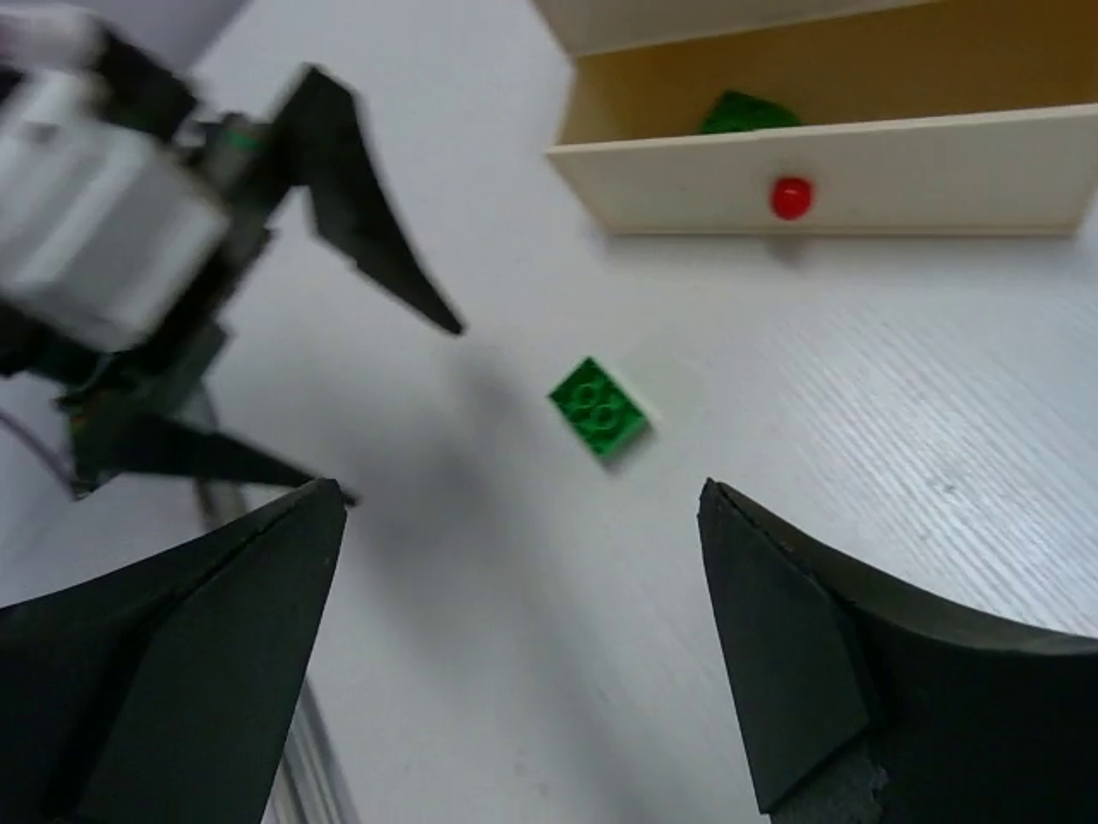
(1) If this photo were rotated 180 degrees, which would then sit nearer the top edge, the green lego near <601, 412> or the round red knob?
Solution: The green lego
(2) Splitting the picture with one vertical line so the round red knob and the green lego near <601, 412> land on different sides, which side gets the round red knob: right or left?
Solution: Right
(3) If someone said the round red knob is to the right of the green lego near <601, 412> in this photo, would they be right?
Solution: Yes
